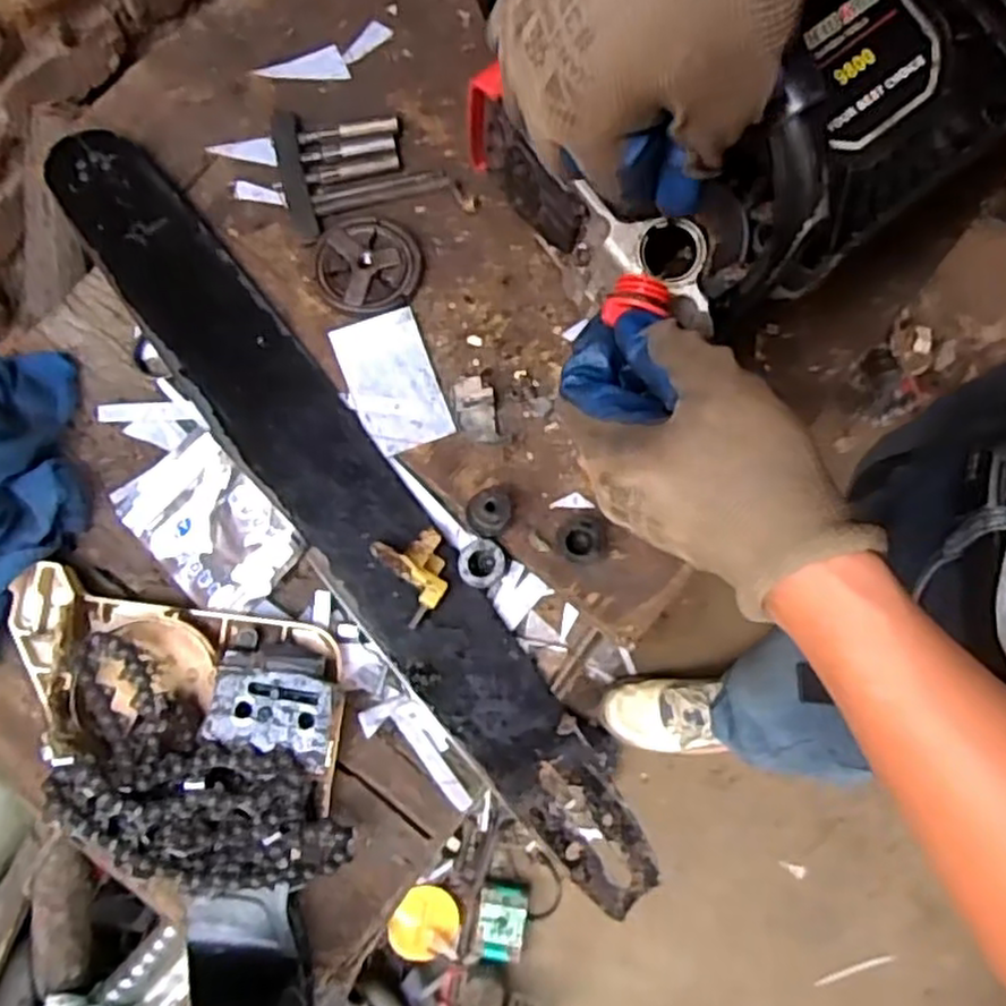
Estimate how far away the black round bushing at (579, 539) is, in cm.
44.0
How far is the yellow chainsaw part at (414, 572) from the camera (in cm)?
43.6
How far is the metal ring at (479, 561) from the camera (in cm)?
44.3
